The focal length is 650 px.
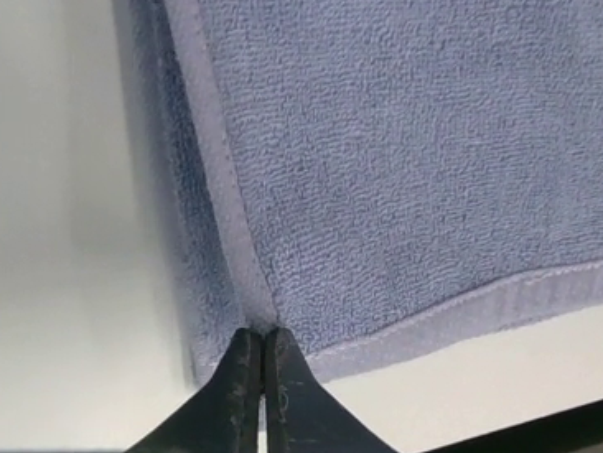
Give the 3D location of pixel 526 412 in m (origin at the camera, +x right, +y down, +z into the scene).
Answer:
(0.083, 0.070, 0.238)

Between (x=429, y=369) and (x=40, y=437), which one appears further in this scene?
(x=429, y=369)

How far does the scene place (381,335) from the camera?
0.19 metres

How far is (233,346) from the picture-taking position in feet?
0.41

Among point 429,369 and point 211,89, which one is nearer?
point 211,89

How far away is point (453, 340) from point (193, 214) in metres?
0.10

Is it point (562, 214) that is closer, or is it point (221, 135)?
point (221, 135)

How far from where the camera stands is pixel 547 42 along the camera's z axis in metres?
0.17

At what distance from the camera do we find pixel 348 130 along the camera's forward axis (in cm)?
16.2

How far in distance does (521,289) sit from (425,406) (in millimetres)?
50

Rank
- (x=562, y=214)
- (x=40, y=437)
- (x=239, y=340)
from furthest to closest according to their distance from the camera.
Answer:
(x=562, y=214) > (x=40, y=437) > (x=239, y=340)

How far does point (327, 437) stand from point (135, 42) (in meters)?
0.10

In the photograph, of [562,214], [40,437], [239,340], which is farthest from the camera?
[562,214]

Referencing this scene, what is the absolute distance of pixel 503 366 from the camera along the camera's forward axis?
8.83 inches

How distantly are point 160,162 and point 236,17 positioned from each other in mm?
37

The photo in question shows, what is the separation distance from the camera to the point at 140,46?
0.14 meters

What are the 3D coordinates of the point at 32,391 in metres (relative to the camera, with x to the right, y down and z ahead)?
(-0.069, 0.042, 0.157)

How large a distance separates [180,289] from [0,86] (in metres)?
0.06

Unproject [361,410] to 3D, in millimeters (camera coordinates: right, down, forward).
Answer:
(19, 60, 205)

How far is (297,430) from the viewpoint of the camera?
84 millimetres

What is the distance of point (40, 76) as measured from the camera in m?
0.13

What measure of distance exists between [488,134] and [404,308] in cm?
5.5

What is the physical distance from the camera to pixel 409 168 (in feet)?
0.57
